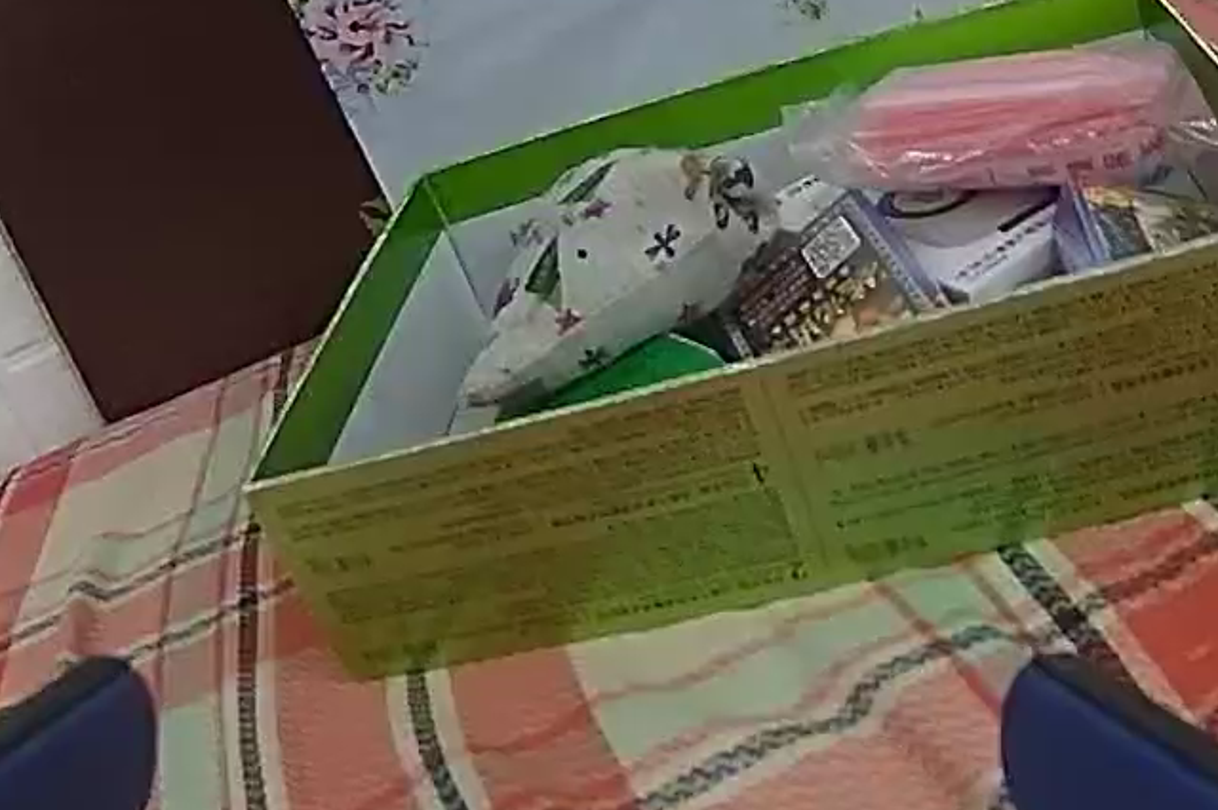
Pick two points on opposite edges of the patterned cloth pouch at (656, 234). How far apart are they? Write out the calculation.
Actual size ≈ 9.1 cm
Endpoints: (488, 326), (762, 177)
Apparent size = √((762 - 488)² + (326 - 177)²) = 312 px
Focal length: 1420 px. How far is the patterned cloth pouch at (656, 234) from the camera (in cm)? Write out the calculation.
Depth = focal length × actual size / apparent size = 1420 × 9.1 / 312 = 41.4 cm
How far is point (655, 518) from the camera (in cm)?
33.6
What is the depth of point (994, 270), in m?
0.376
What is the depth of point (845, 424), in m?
0.317
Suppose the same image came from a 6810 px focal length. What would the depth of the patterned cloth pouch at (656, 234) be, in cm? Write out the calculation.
Depth = focal length × actual size / apparent size = 6810 × 9.1 / 312 = 198.6 cm
